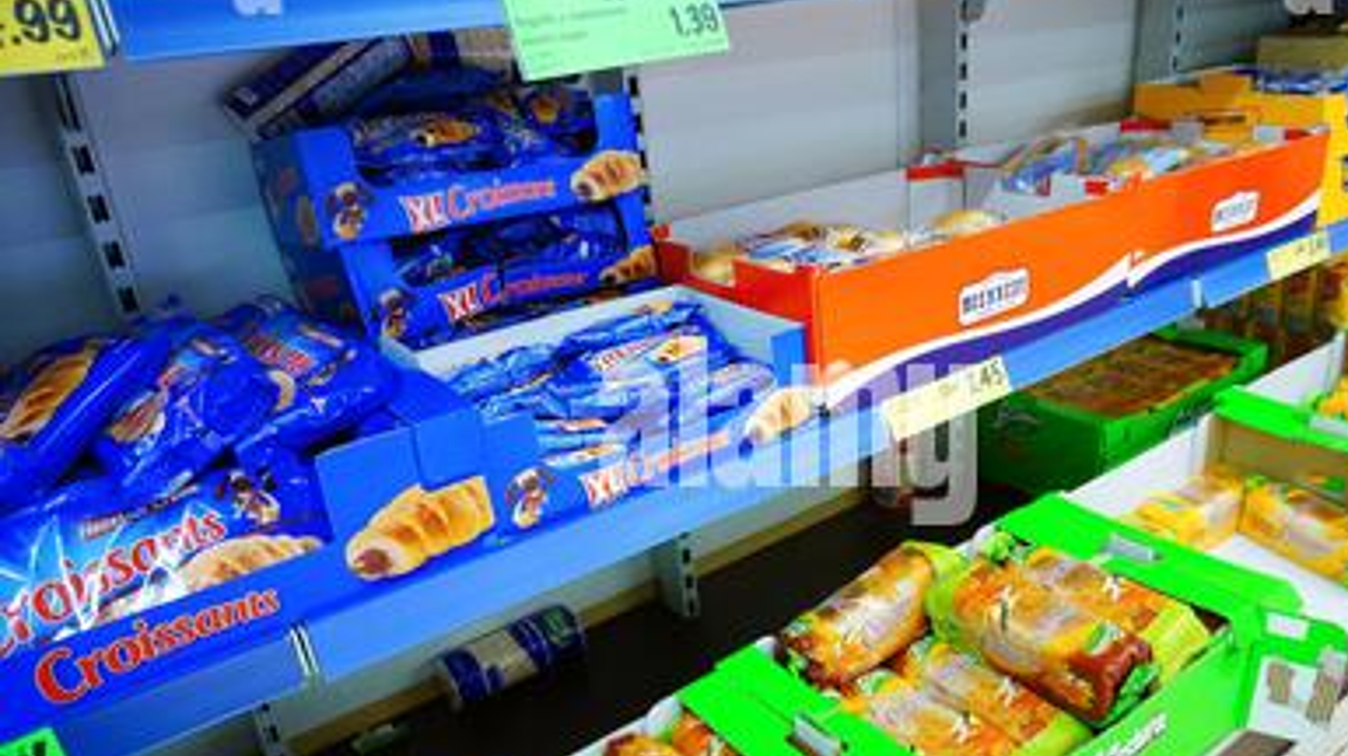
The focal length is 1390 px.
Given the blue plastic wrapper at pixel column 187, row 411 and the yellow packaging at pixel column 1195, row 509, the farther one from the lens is the yellow packaging.
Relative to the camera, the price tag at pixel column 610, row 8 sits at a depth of 98.9 cm.
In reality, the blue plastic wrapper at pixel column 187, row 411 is 13.4 cm wide.
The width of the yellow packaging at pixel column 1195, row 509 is 9.2 cm.
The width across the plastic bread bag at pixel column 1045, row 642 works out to 8.9 cm.
